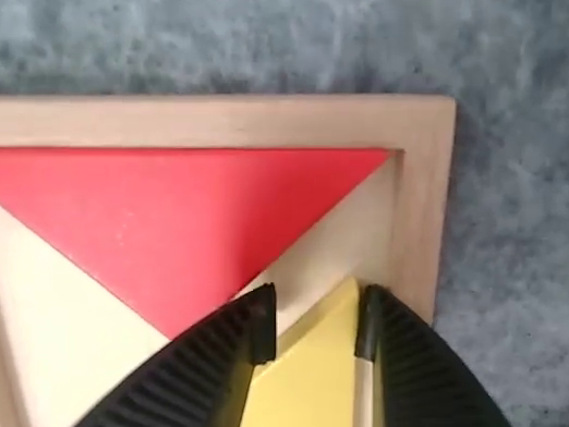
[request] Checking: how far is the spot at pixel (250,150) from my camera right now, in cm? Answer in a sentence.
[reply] The distance from the camera to the spot at pixel (250,150) is 10.6cm.
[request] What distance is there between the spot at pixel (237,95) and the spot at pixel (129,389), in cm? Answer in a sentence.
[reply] The vector from the spot at pixel (237,95) to the spot at pixel (129,389) has a length of 6.3cm.
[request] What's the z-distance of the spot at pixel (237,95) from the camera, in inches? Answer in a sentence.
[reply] Relative to the camera, the spot at pixel (237,95) sits at a depth of 4.3in.
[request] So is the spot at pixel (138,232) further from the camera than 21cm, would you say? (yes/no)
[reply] No
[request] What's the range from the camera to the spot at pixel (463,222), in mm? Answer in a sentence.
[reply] Measured from the camera, the spot at pixel (463,222) is 117mm away.
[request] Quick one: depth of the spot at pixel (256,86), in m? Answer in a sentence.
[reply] In camera coordinates, the spot at pixel (256,86) has a depth of 0.109m.
